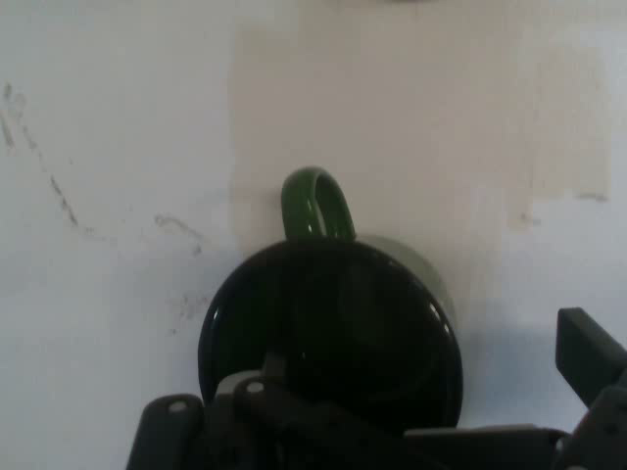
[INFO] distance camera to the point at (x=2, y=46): 31 centimeters.
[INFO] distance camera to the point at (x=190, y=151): 29 centimeters.
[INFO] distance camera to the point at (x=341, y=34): 26 centimeters.
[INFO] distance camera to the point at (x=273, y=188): 28 centimeters.
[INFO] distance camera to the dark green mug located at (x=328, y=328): 26 centimeters.
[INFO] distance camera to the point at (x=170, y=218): 29 centimeters.
